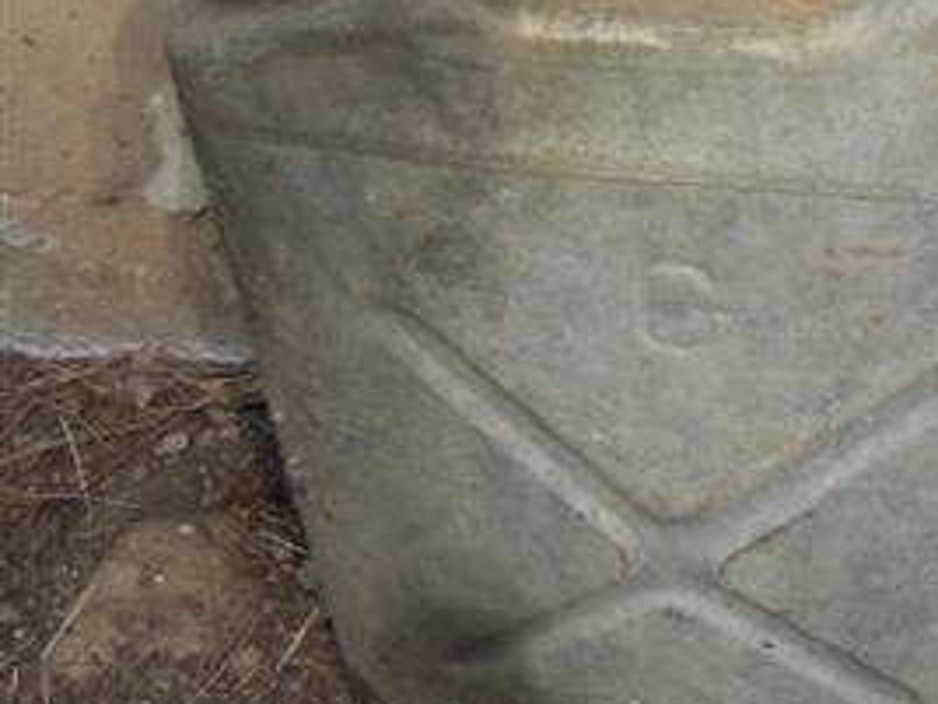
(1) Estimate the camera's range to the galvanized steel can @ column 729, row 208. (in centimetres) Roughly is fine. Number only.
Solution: 79
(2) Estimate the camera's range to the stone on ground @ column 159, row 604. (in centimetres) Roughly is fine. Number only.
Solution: 109
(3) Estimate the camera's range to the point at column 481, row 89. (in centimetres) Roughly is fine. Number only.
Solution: 78
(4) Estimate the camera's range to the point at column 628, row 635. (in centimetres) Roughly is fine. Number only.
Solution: 93
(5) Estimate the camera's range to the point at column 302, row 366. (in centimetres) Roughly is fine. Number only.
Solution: 88
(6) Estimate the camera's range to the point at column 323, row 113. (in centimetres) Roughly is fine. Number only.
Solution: 80
